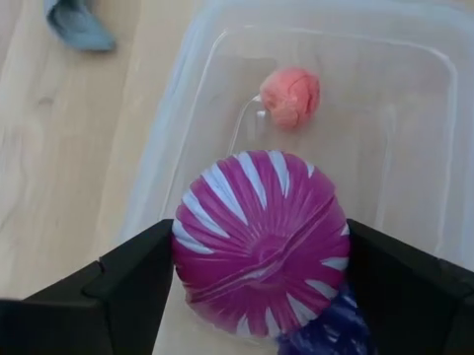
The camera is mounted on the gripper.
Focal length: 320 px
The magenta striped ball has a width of 49 mm.
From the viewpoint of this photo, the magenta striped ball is 81 mm away.
